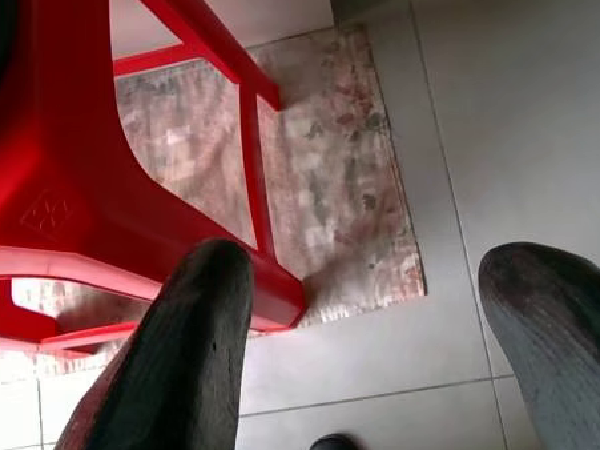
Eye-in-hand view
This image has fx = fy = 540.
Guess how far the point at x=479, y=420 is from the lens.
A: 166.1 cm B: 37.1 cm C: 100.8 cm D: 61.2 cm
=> D
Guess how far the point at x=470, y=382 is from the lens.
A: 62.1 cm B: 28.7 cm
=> A
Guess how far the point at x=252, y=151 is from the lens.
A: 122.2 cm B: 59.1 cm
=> B
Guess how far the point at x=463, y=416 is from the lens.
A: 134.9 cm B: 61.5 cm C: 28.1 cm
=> B
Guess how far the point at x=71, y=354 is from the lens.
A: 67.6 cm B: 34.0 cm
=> A
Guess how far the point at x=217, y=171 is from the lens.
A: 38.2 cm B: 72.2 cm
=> B
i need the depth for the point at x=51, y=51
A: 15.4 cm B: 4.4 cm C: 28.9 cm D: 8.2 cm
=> C
